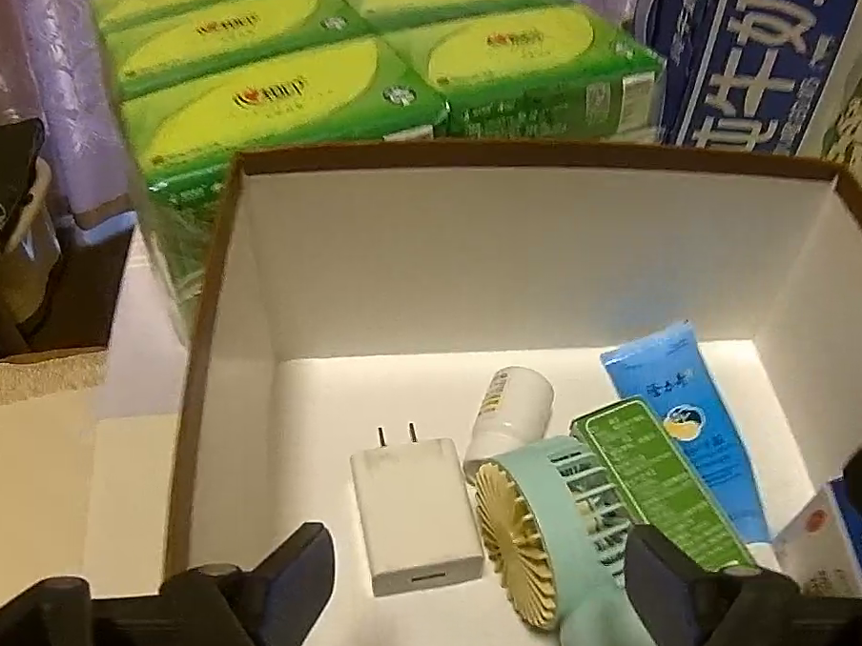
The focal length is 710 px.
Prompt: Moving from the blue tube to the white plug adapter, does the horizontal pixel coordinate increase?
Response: No.

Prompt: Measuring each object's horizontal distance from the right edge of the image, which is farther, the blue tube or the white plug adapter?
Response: The white plug adapter.

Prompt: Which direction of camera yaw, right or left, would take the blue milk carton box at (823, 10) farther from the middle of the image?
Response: Left.

